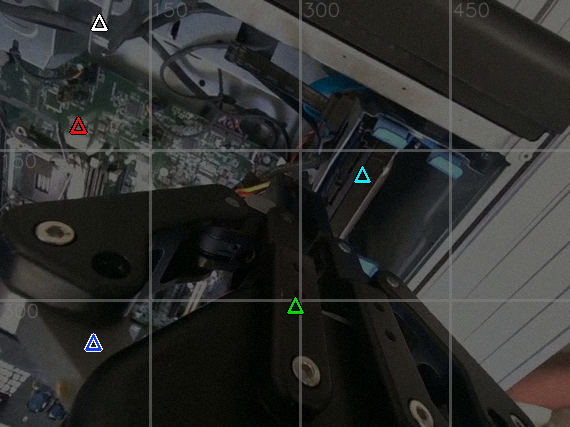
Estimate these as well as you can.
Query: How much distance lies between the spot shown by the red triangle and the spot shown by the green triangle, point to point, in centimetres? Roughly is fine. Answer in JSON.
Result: {"result_cm": 34}
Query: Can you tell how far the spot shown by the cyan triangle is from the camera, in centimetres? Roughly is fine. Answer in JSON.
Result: {"result_cm": 18}
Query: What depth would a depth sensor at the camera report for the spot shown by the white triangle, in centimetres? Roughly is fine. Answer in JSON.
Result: {"result_cm": 16}
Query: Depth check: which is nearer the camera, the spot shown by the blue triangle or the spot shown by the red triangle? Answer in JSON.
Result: {"result": "spot shown by the blue triangle"}
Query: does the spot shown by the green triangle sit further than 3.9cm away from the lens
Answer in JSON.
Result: {"result": true}
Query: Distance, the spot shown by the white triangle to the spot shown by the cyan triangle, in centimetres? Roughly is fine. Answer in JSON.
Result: {"result_cm": 14}
